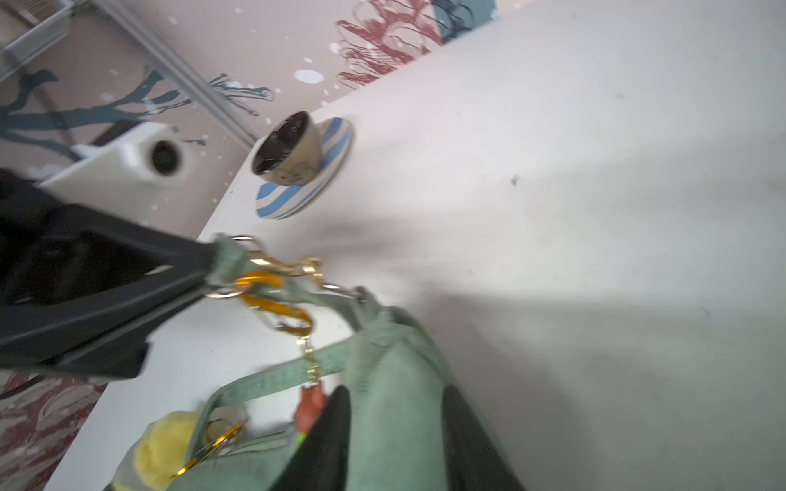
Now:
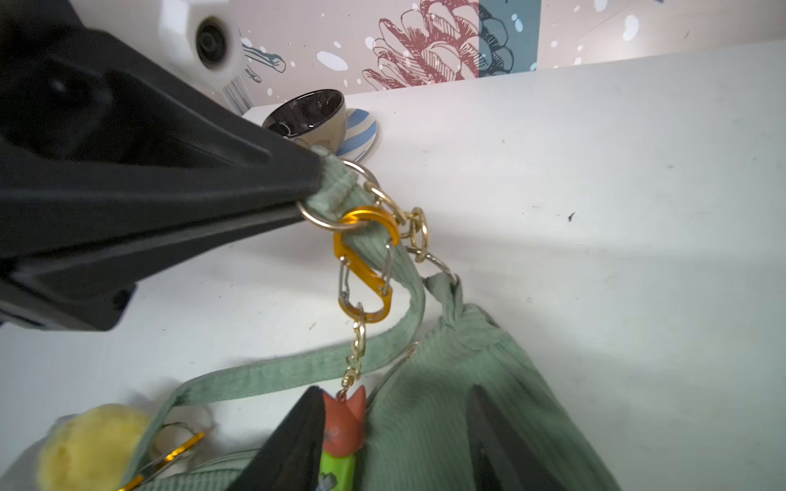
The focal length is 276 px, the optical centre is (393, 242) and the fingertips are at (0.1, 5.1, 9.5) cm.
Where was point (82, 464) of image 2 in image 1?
[160, 454]
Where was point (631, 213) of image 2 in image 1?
[574, 161]
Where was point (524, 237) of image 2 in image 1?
[471, 214]
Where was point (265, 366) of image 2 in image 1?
[275, 371]
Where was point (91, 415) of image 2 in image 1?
[162, 421]
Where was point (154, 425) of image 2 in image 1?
[199, 423]
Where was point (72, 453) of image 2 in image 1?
[152, 448]
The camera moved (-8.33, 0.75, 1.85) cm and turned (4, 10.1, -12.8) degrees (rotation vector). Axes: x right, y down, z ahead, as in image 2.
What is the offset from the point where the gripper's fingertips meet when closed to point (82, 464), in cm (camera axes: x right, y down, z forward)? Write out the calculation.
In image 1: (160, 454)
Lens distortion: small
Without the rotation = (160, 454) rotated by (-4, -10.1, 12.8) degrees = (-19, 458)
Shift in x = -19 - 82 = -101 px
Pixels from centre = -19 - 393 = -412 px
Depth = (focal length * move right - pixels from centre * move ahead) / shift = (276 * (-8.33) - (-412) * 1.85) / (-101) = (-2299.08 - (-762.2)) / (-101) = -1536.88 / (-101) = 15.2 cm
Right of the camera ≈ -17.2 cm
Down from the camera ≈ 11.4 cm
Offset = (right, down, depth) - fingertips = (-17.2, 11.4, 15.2) - (0.1, 5.1, 9.5) = (-17.3, 6.3, 5.7) cm
Would the fingertips close on that exact spot? no
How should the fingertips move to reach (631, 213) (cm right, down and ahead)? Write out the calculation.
In image 1: (574, 161)
Lens distortion: small
Without the rotation = (574, 161) rotated by (-4, -10.1, 12.8) degrees = (519, 220)
Shift in x = 519 - 631 = -112 px
Pixels from centre = 519 - 393 = 126 px
Depth = (focal length * move right - pixels from centre * move ahead) / shift = (276 * (-8.33) - 126 * 1.85) / (-112) = (-2299.08 - 233.1) / (-112) = -2532.18 / (-112) = 22.6 cm
Right of the camera ≈ 19.5 cm
Down from the camera ≈ -2.2 cm
Offset = (right, down, depth) - fingertips = (19.5, -2.2, 22.6) - (0.1, 5.1, 9.5) = (19.4, -7.3, 13.1) cm
Would the fingertips close on that exact spot? no
